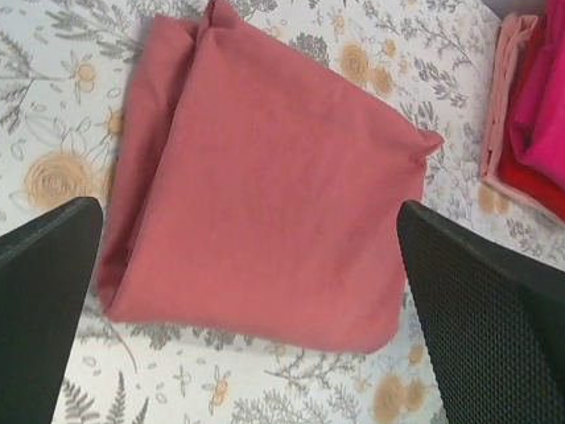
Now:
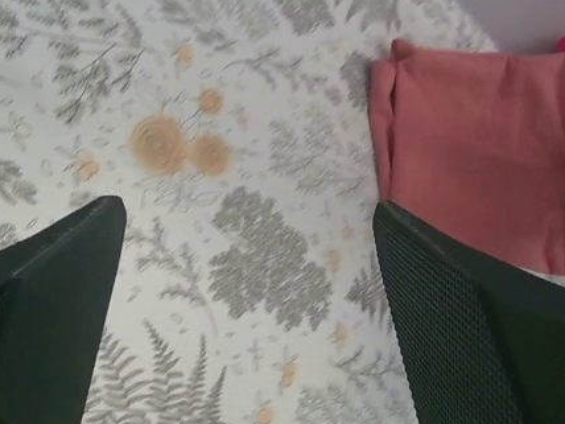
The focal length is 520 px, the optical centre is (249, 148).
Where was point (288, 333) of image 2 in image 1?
[219, 353]
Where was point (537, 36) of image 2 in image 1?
out of view
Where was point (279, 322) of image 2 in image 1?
[208, 344]
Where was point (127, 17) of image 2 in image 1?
[10, 43]
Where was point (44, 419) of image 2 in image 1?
on the gripper
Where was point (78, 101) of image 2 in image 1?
out of view
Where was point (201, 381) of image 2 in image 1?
[120, 417]
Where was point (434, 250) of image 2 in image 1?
on the gripper
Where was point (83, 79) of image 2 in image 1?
out of view
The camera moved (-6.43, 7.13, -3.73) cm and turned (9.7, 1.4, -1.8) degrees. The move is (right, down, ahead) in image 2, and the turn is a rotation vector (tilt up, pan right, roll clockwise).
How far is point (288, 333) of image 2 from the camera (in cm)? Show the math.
In image 1: (219, 353)
Lens distortion: small
Corrected for the turn = (219, 353) rotated by (-9.7, -1.4, 1.8) degrees = (195, 462)
Disparity in y = 462 − 333 = 129 px
Pixels from centre = 462 − 148 = 314 px
Depth = (focal length × move down − pixels from centre × move ahead) ÷ disparity = (520 × 7.13 − 314 × (-3.73)) ÷ 129 = (3707.6 − (-1171.22)) ÷ 129 = 4878.82 ÷ 129 = 37.8 cm
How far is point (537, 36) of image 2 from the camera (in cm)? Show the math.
In image 1: out of view, so can't triangulate
Depth ≈ 68.4 cm
